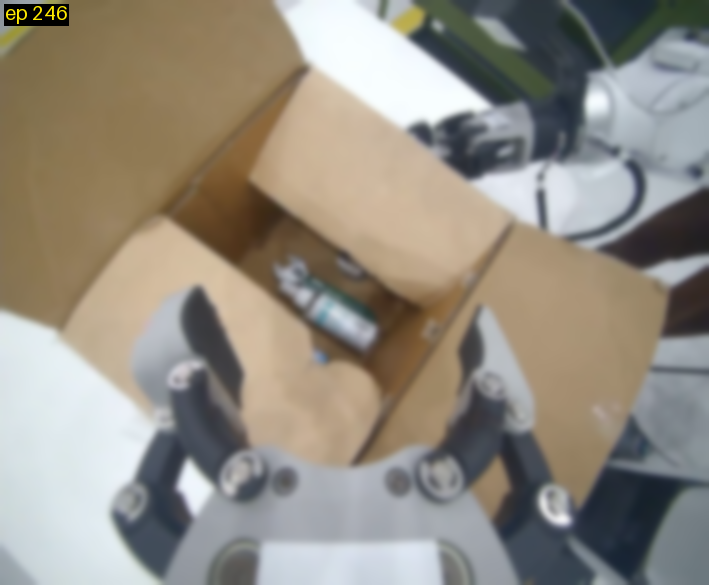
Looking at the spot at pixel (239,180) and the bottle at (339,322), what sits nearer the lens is the spot at pixel (239,180).
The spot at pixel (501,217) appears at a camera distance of 23 cm.
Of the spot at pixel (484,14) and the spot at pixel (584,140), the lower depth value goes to the spot at pixel (484,14).
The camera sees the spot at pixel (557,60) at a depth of 19 cm.
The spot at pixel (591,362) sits 19 cm from the camera.
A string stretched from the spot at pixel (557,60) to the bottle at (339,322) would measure 31 cm.
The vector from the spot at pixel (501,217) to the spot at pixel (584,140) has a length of 10 cm.
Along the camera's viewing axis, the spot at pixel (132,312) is 19 cm out.
